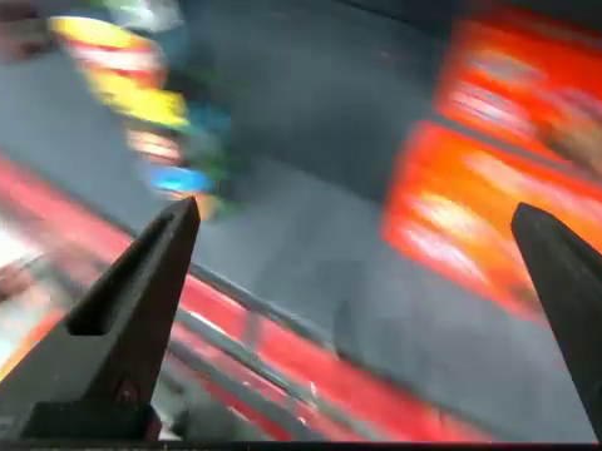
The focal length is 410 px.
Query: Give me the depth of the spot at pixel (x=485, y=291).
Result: Around 0.296 m
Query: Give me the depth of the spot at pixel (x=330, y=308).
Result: Around 0.303 m
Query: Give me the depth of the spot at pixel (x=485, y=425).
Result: Around 0.256 m
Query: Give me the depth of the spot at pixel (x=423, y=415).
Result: Around 0.268 m
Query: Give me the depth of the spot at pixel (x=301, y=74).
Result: Around 0.443 m
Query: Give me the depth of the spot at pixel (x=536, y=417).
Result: Around 0.255 m
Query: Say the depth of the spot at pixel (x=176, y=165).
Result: Around 0.286 m
